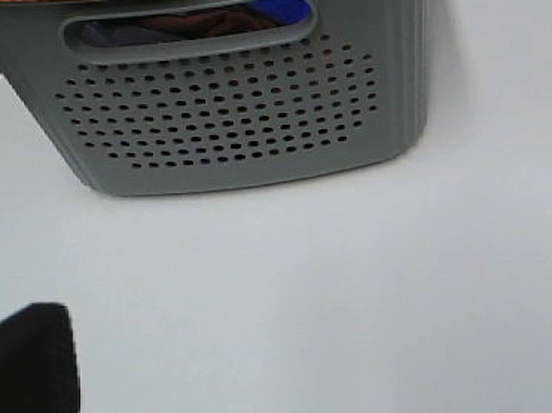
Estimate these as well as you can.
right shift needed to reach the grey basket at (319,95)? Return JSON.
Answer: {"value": false}
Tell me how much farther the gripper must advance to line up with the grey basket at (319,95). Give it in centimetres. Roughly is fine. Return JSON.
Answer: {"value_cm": 29}
